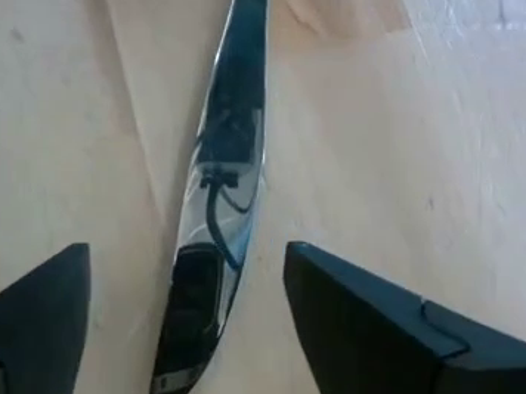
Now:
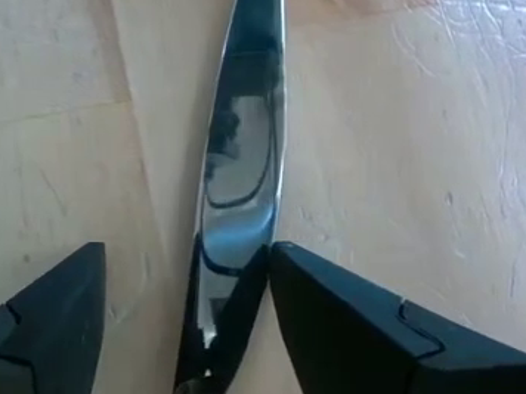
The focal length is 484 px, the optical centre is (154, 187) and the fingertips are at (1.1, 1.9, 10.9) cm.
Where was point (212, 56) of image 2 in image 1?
[202, 87]
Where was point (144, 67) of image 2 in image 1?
[147, 100]
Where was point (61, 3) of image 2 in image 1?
[73, 50]
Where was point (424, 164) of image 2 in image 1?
[405, 173]
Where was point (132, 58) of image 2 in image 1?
[137, 93]
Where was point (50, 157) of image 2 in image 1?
[68, 183]
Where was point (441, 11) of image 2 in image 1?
[416, 33]
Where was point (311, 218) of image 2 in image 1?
[302, 226]
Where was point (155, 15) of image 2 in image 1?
[156, 54]
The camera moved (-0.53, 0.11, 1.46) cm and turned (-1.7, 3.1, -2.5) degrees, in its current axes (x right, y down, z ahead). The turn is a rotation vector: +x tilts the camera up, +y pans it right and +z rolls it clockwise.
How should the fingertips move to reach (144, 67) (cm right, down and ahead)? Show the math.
Same point in image 1: (147, 100)
Lens distortion: small
With the camera's turn undone = (147, 100) rotated by (1.7, -3.1, 2.5) degrees = (125, 84)
Disparity in x = 125 − 144 = -19 px
Pixels from centre = 125 − 154 = -29 px
Depth = (focal length × move right − pixels from centre × move ahead) ÷ disparity = (484 × (-0.53) − (-29) × 1.46) ÷ (-19) = (-256.52 − (-42.34)) ÷ (-19) = -214.18 ÷ (-19) = 11.3 cm
Right of the camera = (x − centre x) × depth ÷ focal length = (144 − 154) × 11.3 ÷ 484 = -0.2 cm
Down from the camera = (y − centre y) × depth ÷ focal length = (67 − 187) × 11.3 ÷ 484 = -2.8 cm
Offset = (right, down, depth) − fingertips = (-0.2, -2.8, 11.3) − (1.1, 1.9, 10.9) = (-1.3, -4.7, 0.4) cm
Between the fingers? no
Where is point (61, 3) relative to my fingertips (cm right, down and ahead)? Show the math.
Same point in image 1: (73, 50)
Lens distortion: small
With the camera's turn undone = (73, 50) rotated by (1.7, -3.1, 2.5) degrees = (51, 29)
Disparity in y = 29 − 3 = 26 px
Pixels from centre = 29 − 187 = -158 px
Depth = (focal length × move down − pixels from centre × move ahead) ÷ disparity = (484 × 0.11 − (-158) × 1.46) ÷ 26 = (53.24 − (-230.68)) ÷ 26 = 283.92 ÷ 26 = 10.9 cm
Right of the camera = (x − centre x) × depth ÷ focal length = (61 − 154) × 10.9 ÷ 484 = -2.1 cm
Down from the camera = (y − centre y) × depth ÷ focal length = (3 − 187) × 10.9 ÷ 484 = -4.1 cm
Offset = (right, down, depth) − fingertips = (-2.1, -4.1, 10.9) − (1.1, 1.9, 10.9) = (-3.2, -6.0, 0.0) cm
Between the fingers? no
